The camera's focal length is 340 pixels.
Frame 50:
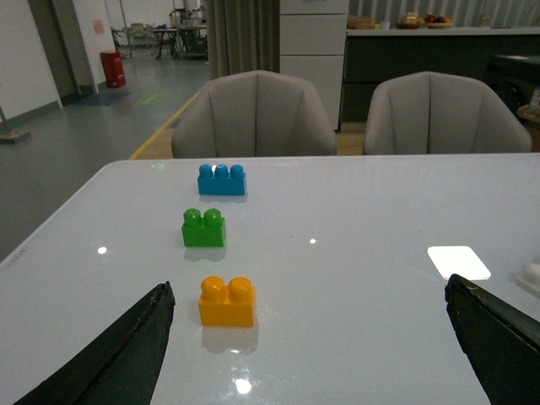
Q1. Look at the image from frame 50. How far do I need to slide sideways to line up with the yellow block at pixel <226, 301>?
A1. left 5.8 centimetres

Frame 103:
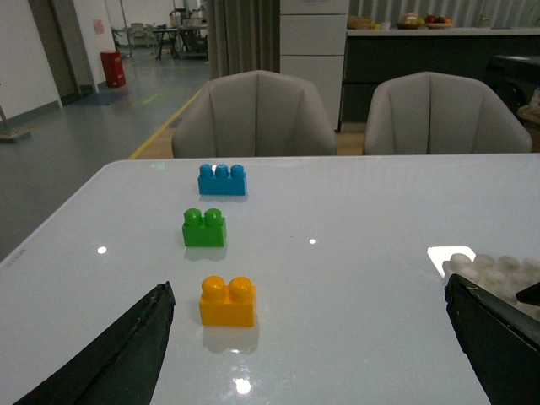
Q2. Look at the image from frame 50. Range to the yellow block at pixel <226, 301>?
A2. approx. 38.5 centimetres

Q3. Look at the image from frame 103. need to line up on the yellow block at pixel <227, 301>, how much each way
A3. left 5.7 centimetres, down 21.7 centimetres

